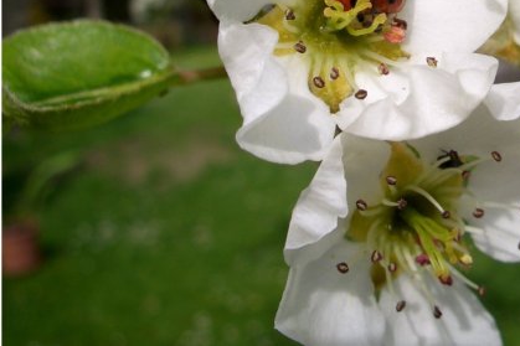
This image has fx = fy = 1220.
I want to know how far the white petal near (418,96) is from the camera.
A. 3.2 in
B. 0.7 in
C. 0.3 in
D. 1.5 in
A. 3.2 in
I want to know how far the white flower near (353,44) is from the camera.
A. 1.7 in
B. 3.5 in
B. 3.5 in
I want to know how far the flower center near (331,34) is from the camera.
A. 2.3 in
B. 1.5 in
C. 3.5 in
C. 3.5 in
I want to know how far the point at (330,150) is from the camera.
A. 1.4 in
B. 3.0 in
B. 3.0 in
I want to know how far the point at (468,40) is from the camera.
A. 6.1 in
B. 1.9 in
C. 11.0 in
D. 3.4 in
D. 3.4 in
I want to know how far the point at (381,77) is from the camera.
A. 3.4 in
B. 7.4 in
A. 3.4 in
